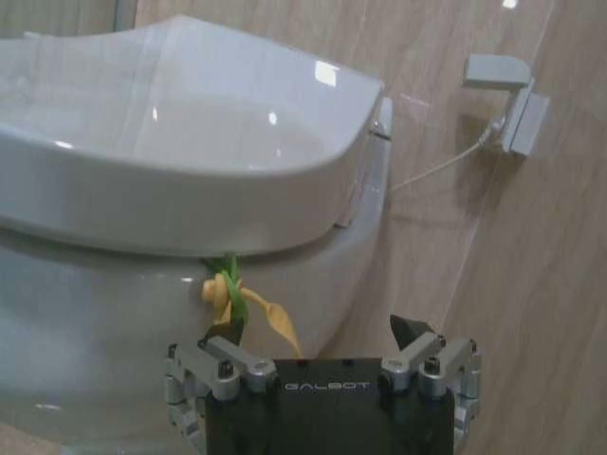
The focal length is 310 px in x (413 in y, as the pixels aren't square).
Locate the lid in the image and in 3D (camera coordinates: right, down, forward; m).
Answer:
(181,114), at (-0.108, -0.076, 0.264)

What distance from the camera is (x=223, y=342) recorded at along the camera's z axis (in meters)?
0.158

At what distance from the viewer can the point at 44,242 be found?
0.547ft

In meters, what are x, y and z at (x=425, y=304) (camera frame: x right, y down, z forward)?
(0.318, 0.146, 0.822)

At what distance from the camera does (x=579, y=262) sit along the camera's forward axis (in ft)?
1.284

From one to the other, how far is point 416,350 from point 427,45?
77.4 centimetres

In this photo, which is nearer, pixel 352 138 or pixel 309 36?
pixel 352 138

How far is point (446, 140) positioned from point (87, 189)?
79.9 cm

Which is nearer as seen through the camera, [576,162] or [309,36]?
[576,162]

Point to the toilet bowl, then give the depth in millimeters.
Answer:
(85,332), 178 millimeters

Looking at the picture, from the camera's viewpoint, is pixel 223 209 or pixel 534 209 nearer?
pixel 223 209

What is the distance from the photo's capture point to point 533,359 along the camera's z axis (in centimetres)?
42.8

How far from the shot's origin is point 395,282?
0.847 meters

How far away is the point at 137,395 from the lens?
0.674 ft

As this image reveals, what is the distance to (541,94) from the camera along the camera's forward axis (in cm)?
63.4

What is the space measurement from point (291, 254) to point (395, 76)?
64.4cm

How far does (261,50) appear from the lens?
503 millimetres

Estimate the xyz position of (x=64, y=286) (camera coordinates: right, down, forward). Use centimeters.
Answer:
(-13.4, 2.3, 16.9)

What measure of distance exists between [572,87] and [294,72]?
1.551 feet
